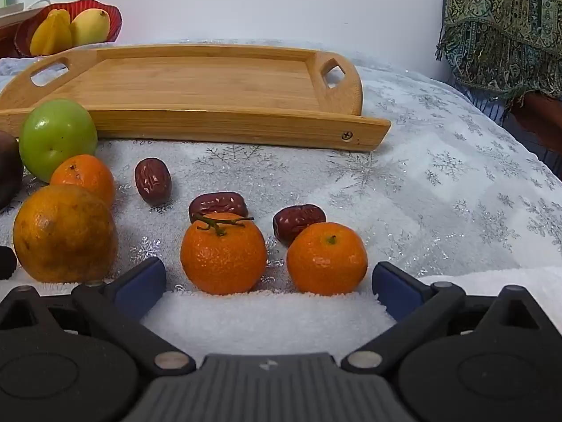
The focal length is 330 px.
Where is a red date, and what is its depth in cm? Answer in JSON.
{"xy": [291, 219], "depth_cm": 16.7}
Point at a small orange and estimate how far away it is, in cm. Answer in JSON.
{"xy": [326, 259], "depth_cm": 13.8}
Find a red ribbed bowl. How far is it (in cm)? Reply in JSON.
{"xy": [23, 37], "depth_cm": 44.7}
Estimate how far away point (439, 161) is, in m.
0.25
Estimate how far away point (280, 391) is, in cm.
5.0
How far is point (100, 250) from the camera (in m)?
0.13
